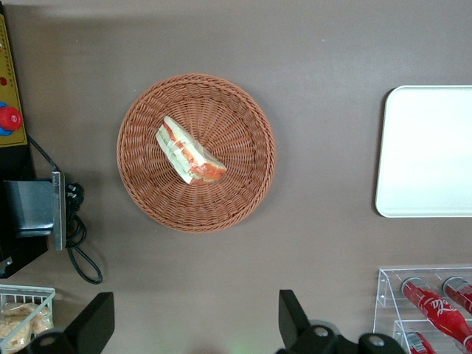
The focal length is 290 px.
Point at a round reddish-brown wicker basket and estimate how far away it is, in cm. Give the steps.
Location: (244, 110)
Opposite edges: (116, 153), (276, 153)
Apparent size = 276 - 116 = 160 px
Actual size ≈ 29.1 cm
Distance = focal length * actual size / apparent size = 290 * 29.1 / 160 = 52.7 cm
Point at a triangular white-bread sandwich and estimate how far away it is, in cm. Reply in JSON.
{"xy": [189, 152], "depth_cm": 46.7}
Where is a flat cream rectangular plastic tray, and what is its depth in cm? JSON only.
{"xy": [428, 147], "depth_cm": 57.4}
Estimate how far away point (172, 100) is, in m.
0.535
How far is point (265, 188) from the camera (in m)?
0.535
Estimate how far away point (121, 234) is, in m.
0.619
